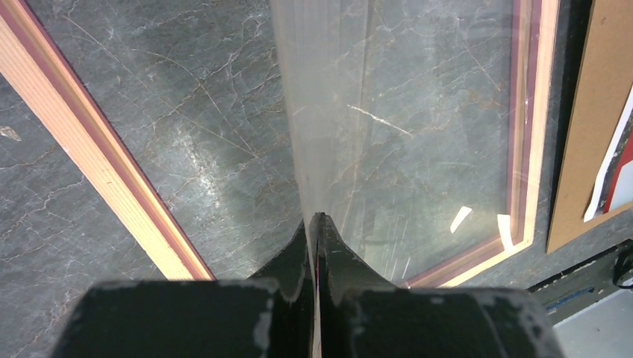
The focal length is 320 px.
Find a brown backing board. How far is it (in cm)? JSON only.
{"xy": [36, 70], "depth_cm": 15.7}
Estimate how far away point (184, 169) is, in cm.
21.7
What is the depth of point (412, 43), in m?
0.232
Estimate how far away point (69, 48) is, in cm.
16.8
